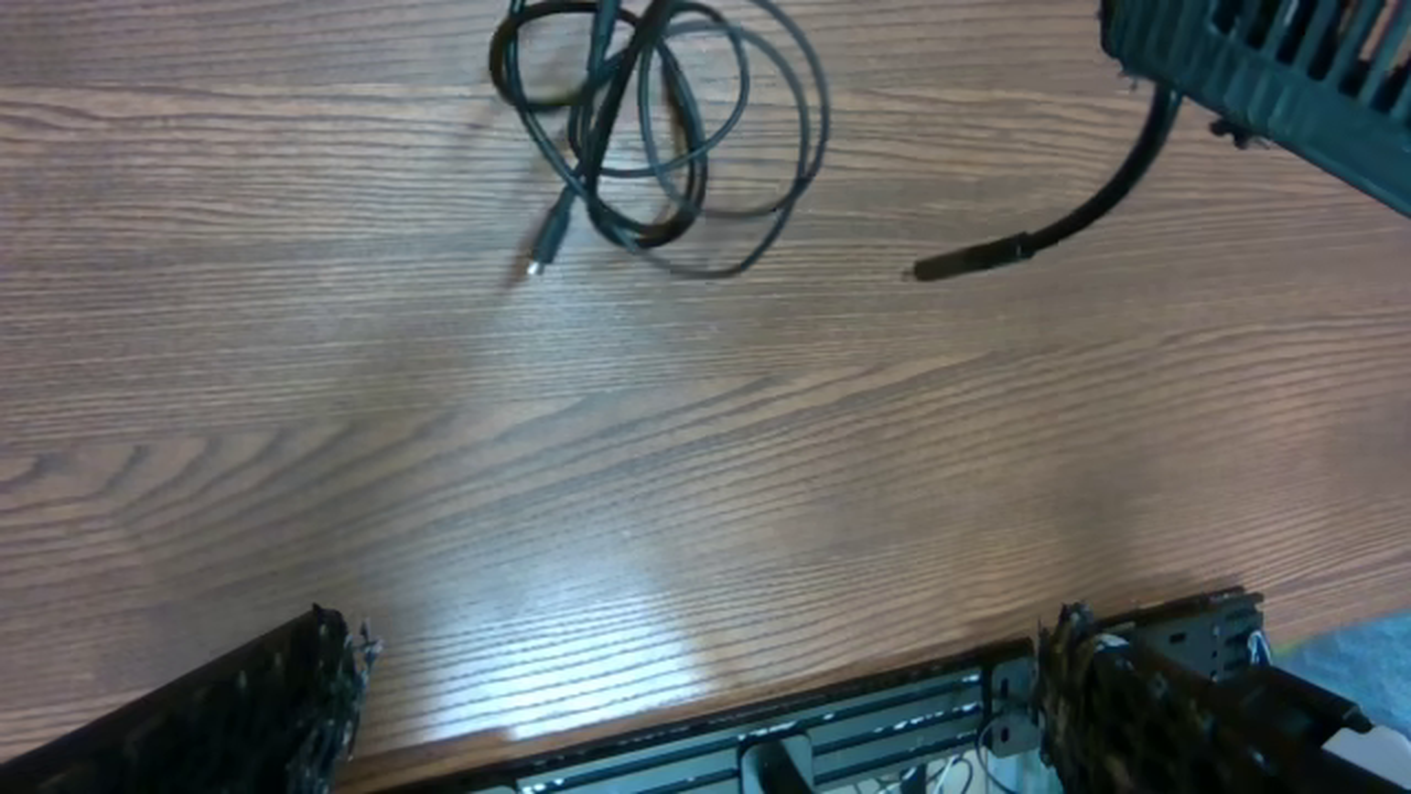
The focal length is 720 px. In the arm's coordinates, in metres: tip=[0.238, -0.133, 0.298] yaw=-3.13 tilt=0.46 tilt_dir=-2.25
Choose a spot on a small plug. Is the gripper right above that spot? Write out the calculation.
Small plug: pixel (556, 221)
Where the gripper would land: (534, 398)
Error right in the image ≈ 0.012 m
Error up in the image ≈ 0.095 m
Image right, in the arm's axes = (cos(yaw), sin(yaw)) = (cos(-3.13), sin(-3.13)) = (-1.000, -0.012)
Image up, in the arm's axes = (-sin(yaw), cos(yaw)) = (0.012, -1.000)
Move = error right · image right + error up · image up = 0.012 · (-1.000, -0.012) + 0.095 · (0.012, -1.000) = (-0.011, -0.095) m
Target = tip + move = (0.238, -0.133) + (-0.011, -0.095) = (0.227, -0.228) m
Length of the move = √((-0.011)² + (-0.095)²) = 0.096 m
Lined up (within 0.02 m)? 0.096 ≥ 0.02, so no
